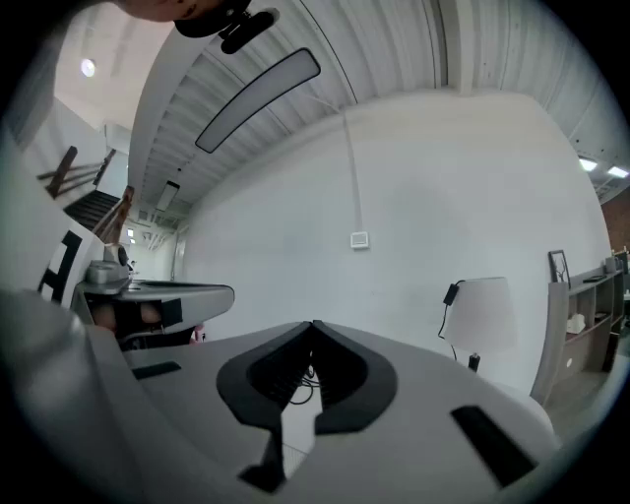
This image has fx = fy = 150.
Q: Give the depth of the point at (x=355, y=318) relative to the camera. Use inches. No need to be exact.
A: Somewhere near 27 in.
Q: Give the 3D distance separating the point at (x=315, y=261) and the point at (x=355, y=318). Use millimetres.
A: It comes to 375 mm.
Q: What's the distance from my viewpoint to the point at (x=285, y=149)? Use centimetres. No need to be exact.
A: 122 cm, roughly.
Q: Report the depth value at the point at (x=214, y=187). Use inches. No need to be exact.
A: I'd say 77 in.
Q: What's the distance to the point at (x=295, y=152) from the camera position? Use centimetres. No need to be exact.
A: Looks like 114 cm.
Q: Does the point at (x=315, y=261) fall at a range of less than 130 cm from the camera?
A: Yes.
